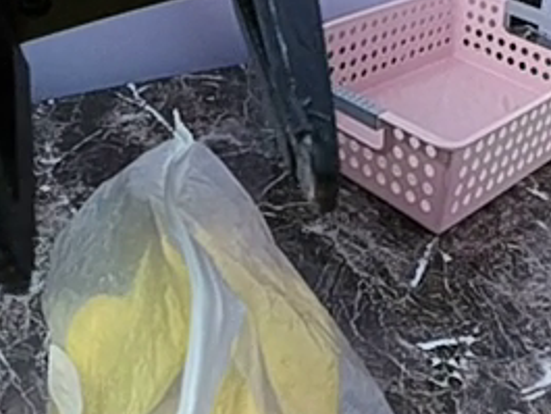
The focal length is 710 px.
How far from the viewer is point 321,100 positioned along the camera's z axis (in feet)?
0.330

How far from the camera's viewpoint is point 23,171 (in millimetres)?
116

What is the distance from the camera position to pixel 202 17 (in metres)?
0.740

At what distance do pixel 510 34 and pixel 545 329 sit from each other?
36.7 cm

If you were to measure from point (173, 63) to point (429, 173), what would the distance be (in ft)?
1.203

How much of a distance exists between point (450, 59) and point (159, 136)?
33.2cm

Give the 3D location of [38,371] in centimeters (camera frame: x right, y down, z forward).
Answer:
(-14.3, 10.1, 40.8)

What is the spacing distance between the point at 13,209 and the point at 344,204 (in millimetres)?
457

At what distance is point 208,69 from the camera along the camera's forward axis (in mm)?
780

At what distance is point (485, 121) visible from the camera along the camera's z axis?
25.49 inches

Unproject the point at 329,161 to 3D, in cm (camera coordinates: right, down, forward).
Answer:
(0.8, -0.6, 10.1)

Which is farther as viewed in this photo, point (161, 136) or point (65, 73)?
point (65, 73)

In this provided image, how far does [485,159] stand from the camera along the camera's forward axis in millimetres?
504

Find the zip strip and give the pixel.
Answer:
[208,333]

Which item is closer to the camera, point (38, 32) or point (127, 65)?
point (38, 32)

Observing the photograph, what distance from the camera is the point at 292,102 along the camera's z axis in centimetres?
10.0

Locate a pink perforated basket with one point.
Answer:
(468,94)

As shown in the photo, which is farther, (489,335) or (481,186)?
(481,186)

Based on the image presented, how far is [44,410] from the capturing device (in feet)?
1.262
